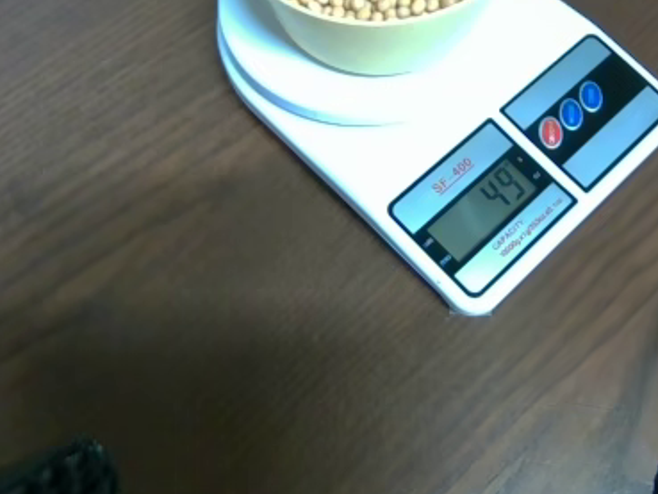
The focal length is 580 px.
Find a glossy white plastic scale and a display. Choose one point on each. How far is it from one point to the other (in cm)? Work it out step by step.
Glossy white plastic scale: pixel (371, 127), depth ≈ 26.0 cm
Display: pixel (501, 189), depth ≈ 25.5 cm
Offset across the image ≈ 6.4 cm
Depth offset = 26.0 - 25.5 = 0.5 cm
Total distance = √(offset across the image² + depth offset²) = √(6.4² + 0.5²) = 6.4 cm
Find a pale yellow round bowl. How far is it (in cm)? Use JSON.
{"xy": [391, 47], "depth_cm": 22.4}
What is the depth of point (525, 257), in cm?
24.6
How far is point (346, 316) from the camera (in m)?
0.25
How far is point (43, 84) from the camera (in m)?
0.30
